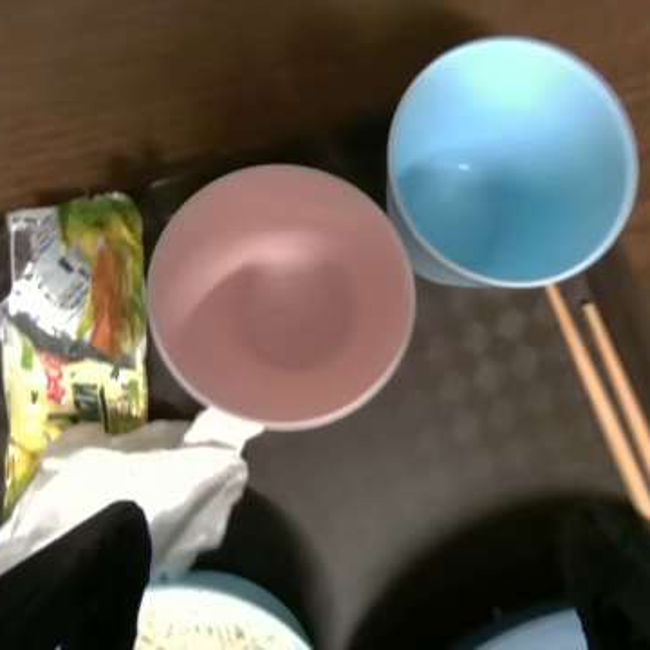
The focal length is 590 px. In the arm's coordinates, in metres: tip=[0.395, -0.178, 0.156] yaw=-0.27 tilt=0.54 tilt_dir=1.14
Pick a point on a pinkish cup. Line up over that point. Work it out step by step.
Pinkish cup: pixel (278, 269)
Going straight down, the gripper lands at: (324, 431)
Gap right in the image: about -0.017 m
Gap up in the image: about 0.057 m
Image right, in the arm's axes = (cos(yaw), sin(yaw)) = (cos(-0.27), sin(-0.27)) = (0.964, -0.267)
Image up, in the arm's axes = (-sin(yaw), cos(yaw)) = (0.267, 0.964)
Move = gap right * image right + gap up * image up = -0.017 * (0.964, -0.267) + 0.057 * (0.267, 0.964) = (-0.001, 0.059) m
Goal = tip + move = (0.395, -0.178) + (-0.001, 0.059) = (0.394, -0.119) m
Distance to move = sqrt((-0.001)^2 + 0.059^2) = 0.059 m
Lined up before moving (within 0.02 m)? 0.059 >= 0.02, so no
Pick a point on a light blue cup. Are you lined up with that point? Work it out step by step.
Light blue cup: pixel (511, 136)
Going straight down, the gripper lands at: (324, 431)
Gap right in the image: about 0.064 m
Gap up in the image: about 0.108 m
Image right, in the arm's axes = (cos(yaw), sin(yaw)) = (cos(-0.27), sin(-0.27)) = (0.964, -0.267)
Image up, in the arm's axes = (-sin(yaw), cos(yaw)) = (0.267, 0.964)
Move = gap right * image right + gap up * image up = 0.064 * (0.964, -0.267) + 0.108 * (0.267, 0.964) = (0.091, 0.087) m
Goal = tip + move = (0.395, -0.178) + (0.091, 0.087) = (0.486, -0.091) m
Distance to move = sqrt(0.091^2 + 0.087^2) = 0.126 m
Lined up (within 0.02 m)? 0.126 >= 0.02, so no
